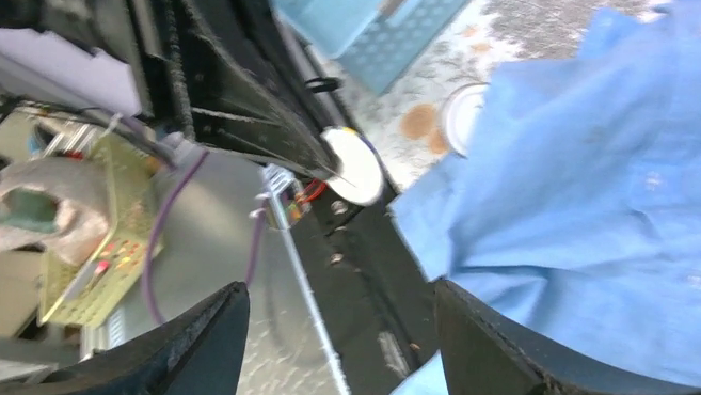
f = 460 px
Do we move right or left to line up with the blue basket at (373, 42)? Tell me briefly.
Hmm, right.
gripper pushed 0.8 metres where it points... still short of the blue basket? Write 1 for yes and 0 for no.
0
